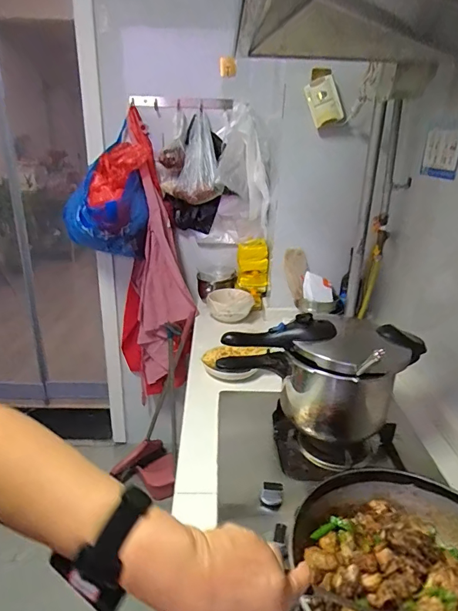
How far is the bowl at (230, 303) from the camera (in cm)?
150.7
